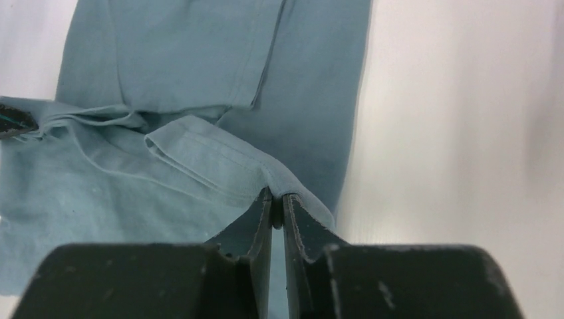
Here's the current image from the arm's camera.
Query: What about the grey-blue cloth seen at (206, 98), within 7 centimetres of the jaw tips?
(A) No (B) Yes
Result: A
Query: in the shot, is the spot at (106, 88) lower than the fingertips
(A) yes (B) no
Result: B
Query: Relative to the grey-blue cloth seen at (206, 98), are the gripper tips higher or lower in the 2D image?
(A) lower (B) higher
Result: A
